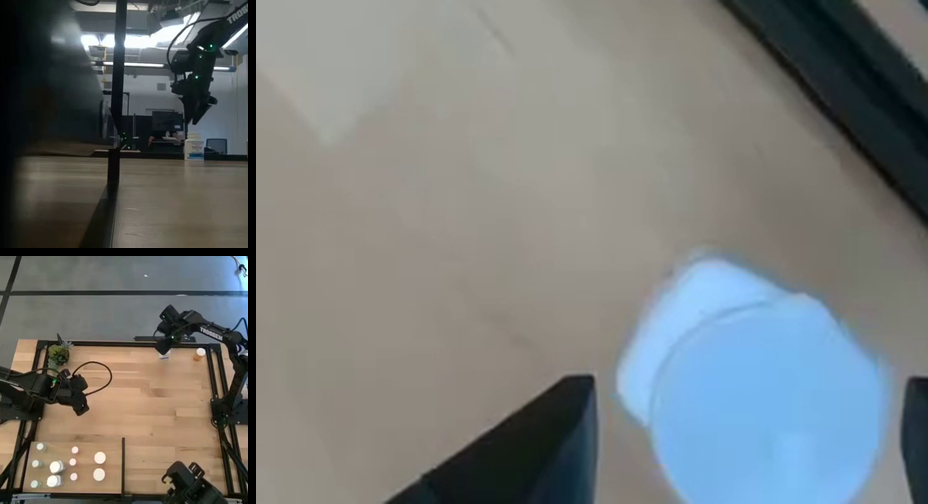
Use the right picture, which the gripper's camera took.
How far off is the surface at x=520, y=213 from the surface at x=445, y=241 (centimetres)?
2.1 cm.
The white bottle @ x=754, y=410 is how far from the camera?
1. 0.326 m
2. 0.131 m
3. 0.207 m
2
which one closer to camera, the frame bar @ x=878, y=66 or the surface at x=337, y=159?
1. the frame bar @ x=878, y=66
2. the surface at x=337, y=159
1
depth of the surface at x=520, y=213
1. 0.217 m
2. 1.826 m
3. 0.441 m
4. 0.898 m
1
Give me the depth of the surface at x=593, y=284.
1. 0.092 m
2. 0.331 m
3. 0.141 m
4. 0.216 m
4
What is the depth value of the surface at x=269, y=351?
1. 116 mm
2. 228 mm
2
